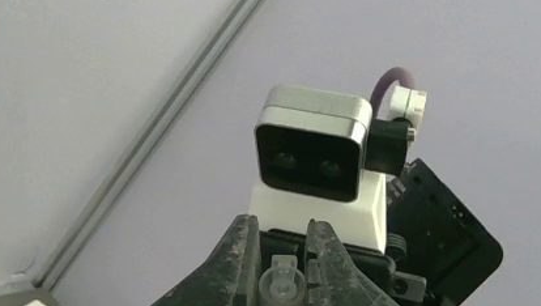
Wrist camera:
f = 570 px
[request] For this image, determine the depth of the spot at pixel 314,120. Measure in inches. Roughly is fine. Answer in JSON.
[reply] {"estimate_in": 8}
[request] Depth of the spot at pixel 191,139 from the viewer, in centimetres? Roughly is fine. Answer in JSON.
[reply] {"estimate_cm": 89}
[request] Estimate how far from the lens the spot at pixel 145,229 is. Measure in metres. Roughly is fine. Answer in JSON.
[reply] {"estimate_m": 0.91}
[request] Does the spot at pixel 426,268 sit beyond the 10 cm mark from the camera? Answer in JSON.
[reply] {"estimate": true}
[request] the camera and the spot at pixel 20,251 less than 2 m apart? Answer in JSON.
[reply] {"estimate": true}
